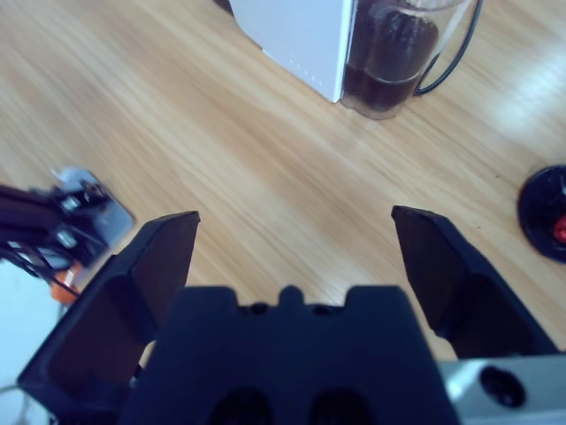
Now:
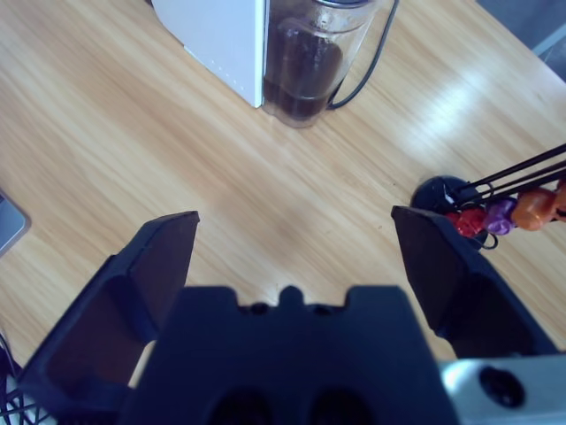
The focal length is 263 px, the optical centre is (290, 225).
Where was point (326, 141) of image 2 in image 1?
[412, 131]
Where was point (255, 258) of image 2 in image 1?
[334, 259]
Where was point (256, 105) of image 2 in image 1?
[335, 100]
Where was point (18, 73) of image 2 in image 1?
[120, 90]
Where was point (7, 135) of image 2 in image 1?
[115, 146]
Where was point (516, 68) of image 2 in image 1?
out of view
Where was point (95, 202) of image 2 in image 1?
[188, 203]
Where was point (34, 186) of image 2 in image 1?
[138, 190]
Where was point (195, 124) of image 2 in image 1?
[273, 125]
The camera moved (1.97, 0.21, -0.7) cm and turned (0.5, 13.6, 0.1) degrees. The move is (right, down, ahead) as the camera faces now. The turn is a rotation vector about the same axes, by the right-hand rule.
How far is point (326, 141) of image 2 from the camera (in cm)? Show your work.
Match in image 1: (412, 131)
Lens distortion: small
Corrected for the turn = (412, 131) rotated by (-0.5, -13.6, -0.1) degrees = (342, 140)
Disparity in x = 342 - 326 = 16 px
Pixels from centre = 342 - 290 = 52 px
Depth = (focal length × move right - pixels from centre × move ahead) / disparity = (263 × 1.97 - 52 × (-0.7)) / 16 = (518.11 - (-36.4)) / 16 = 554.51 / 16 = 34.7 cm
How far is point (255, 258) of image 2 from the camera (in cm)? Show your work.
Match in image 1: (334, 259)
Lens distortion: small
Corrected for the turn = (334, 259) rotated by (-0.5, -13.6, -0.1) degrees = (271, 261)
Disparity in x = 271 - 255 = 16 px
Pixels from centre = 271 - 290 = -19 px
Depth = (focal length × move right - pixels from centre × move ahead) / disparity = (263 × 1.97 - (-19) × (-0.7)) / 16 = (518.11 - 13.3) / 16 = 504.81 / 16 = 31.6 cm
